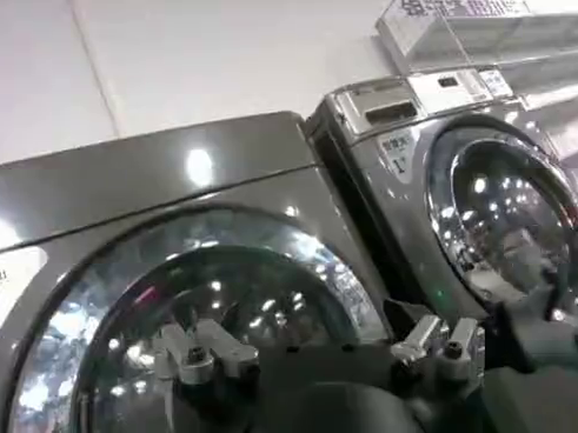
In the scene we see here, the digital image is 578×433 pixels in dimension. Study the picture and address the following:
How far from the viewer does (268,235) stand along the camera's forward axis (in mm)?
649

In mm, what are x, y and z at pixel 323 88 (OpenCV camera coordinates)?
(191, -711, 2159)

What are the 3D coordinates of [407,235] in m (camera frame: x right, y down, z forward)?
(0.250, 0.041, 0.812)

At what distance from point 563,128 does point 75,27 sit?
10.907 feet

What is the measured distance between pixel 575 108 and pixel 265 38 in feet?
8.010

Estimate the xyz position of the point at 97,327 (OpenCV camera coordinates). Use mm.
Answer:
(-246, 143, 499)

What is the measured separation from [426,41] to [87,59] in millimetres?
1837

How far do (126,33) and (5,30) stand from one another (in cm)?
46.2

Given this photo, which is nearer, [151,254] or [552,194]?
[151,254]

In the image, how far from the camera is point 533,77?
2771 mm

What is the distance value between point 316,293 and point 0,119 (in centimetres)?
144.0

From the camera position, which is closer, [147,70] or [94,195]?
[94,195]

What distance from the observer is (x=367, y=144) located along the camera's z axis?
849 mm

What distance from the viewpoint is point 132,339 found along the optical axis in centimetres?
55.3

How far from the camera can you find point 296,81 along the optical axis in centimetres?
209.9

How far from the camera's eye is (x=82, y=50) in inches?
65.85

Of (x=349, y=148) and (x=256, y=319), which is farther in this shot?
(x=349, y=148)

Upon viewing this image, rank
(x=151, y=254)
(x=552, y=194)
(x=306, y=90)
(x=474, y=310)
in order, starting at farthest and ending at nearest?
(x=306, y=90) → (x=552, y=194) → (x=474, y=310) → (x=151, y=254)

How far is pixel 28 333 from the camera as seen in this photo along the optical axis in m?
0.495

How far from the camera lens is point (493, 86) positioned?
44.65 inches

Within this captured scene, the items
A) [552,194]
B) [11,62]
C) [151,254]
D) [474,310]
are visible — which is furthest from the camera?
[11,62]

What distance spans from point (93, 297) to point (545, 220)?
3.650 ft

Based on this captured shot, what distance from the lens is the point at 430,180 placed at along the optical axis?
86.5cm
